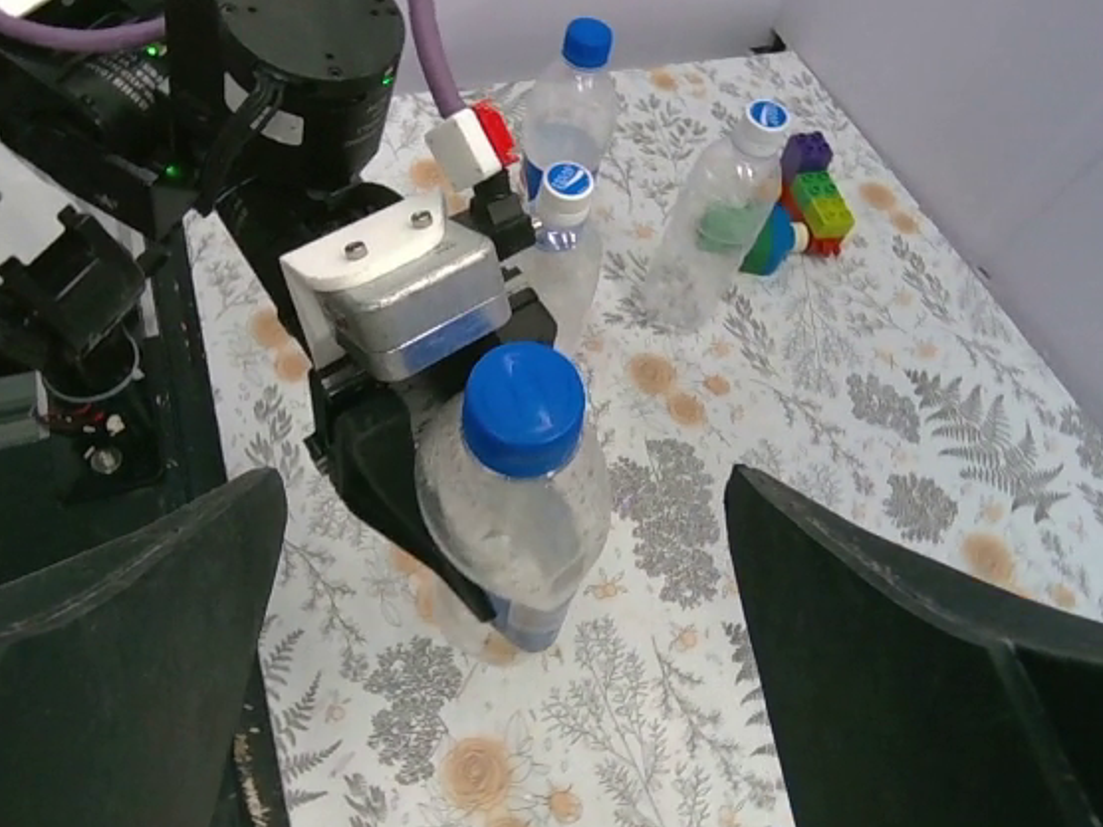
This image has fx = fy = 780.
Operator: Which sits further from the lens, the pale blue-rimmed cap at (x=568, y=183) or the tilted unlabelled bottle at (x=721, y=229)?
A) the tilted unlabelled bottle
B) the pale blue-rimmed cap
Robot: A) the tilted unlabelled bottle
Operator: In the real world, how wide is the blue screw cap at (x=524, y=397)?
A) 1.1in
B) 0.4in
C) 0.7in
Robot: A) 1.1in
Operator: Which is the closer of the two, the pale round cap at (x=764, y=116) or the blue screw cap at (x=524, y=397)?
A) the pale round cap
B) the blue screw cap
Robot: B) the blue screw cap
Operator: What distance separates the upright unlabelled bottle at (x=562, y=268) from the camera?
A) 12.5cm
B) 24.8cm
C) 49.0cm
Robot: C) 49.0cm
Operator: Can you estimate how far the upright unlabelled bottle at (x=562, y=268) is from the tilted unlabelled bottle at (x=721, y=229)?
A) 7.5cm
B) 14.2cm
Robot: B) 14.2cm
